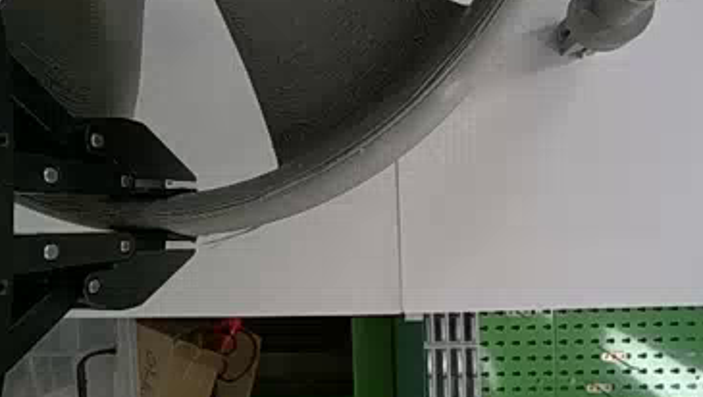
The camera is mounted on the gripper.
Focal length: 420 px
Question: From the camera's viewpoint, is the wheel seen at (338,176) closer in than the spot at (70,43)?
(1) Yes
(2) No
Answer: (1) Yes

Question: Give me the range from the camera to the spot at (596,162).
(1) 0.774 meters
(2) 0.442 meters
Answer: (2) 0.442 meters

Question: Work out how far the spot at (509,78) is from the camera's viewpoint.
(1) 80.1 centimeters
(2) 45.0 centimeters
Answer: (2) 45.0 centimeters

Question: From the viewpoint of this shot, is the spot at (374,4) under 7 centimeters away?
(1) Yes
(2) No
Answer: (2) No

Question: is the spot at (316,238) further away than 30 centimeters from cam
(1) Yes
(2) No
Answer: (1) Yes

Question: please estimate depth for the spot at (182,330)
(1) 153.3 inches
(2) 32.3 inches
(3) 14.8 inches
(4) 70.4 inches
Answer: (2) 32.3 inches

